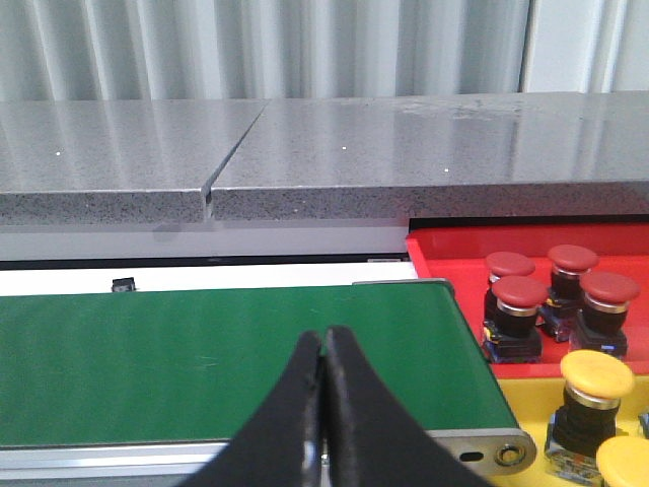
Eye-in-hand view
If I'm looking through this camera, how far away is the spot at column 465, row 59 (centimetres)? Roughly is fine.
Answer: 107 cm
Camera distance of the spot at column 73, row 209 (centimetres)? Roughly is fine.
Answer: 54 cm
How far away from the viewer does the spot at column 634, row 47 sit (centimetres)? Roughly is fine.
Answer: 102 cm
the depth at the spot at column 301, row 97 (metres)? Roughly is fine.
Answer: 1.15 m
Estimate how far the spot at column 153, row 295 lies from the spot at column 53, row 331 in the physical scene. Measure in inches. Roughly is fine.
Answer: 3 in
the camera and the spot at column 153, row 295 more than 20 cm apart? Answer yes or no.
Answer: yes
